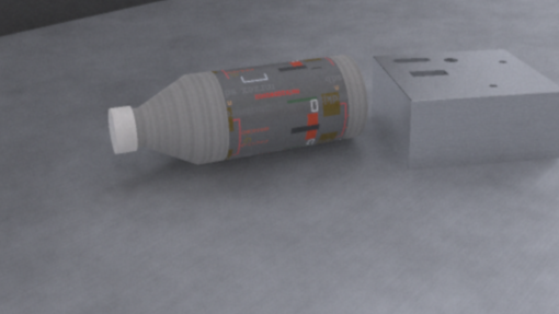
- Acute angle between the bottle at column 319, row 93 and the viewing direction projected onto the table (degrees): 70 degrees
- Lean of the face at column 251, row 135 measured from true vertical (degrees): 11 degrees
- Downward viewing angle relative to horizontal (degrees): 24 degrees
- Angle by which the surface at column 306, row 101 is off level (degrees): 68 degrees
